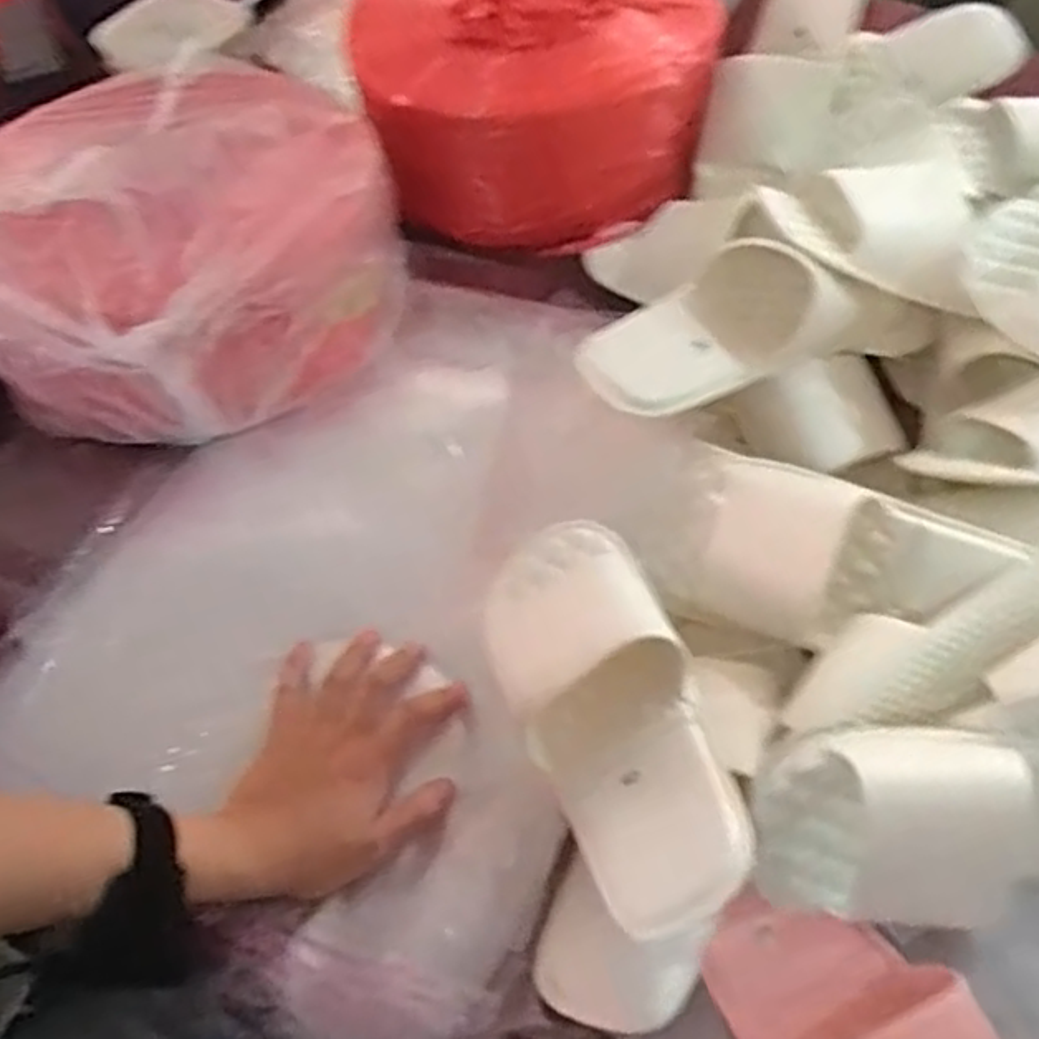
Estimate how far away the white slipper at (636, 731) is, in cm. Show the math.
Opposite edges: (532, 534), (712, 916)
Actual span across the view ≈ 22.2 cm
Apparent span = √((712 - 532)² + (916 - 534)²) = 422 px
Focal length ≈ 1030 px
Depth = focal length × actual span / apparent span = 1030 × 22.2 / 422 = 54.2 cm
